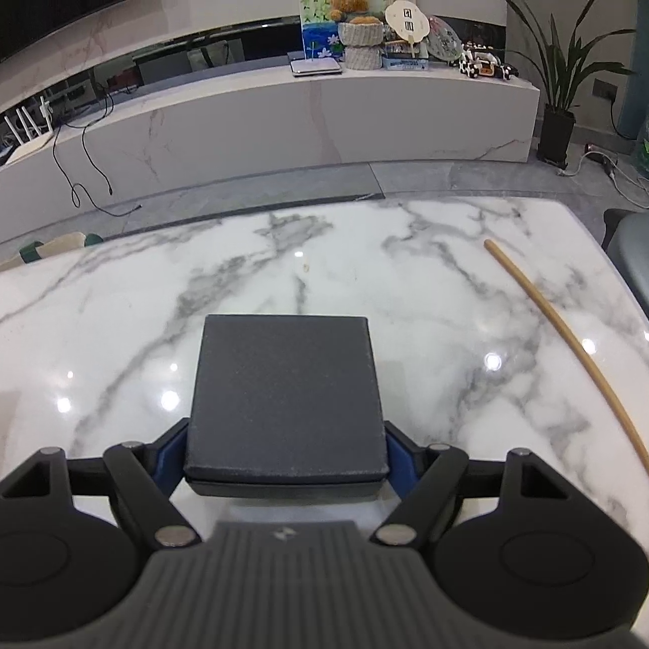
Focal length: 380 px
<question>Any idea how wide the dark grey square box is?
(a) 8.9 centimeters
(b) 6.4 centimeters</question>
<answer>b</answer>
<question>Which lies at a shorter distance from the camera: the long tan stick or the dark grey square box?
(a) the long tan stick
(b) the dark grey square box</question>
<answer>b</answer>
